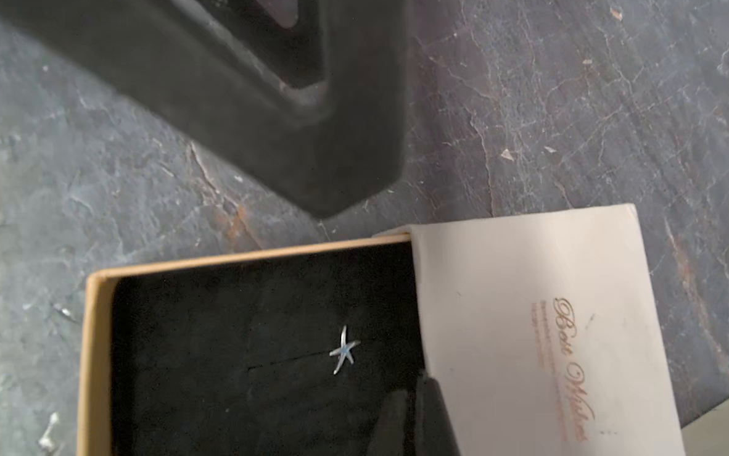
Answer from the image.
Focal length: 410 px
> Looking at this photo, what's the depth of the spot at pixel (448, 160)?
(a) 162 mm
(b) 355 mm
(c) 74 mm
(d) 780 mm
(a) 162 mm
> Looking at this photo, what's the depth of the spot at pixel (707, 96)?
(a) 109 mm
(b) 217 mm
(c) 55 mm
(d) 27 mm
(b) 217 mm
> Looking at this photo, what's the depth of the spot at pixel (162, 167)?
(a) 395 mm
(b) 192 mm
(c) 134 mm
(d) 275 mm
(c) 134 mm
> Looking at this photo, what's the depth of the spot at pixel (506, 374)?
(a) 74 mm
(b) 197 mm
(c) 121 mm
(c) 121 mm
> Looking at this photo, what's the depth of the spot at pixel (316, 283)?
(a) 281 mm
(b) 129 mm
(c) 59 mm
(b) 129 mm
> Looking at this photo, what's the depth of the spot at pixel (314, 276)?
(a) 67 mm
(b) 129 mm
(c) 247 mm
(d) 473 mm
(b) 129 mm
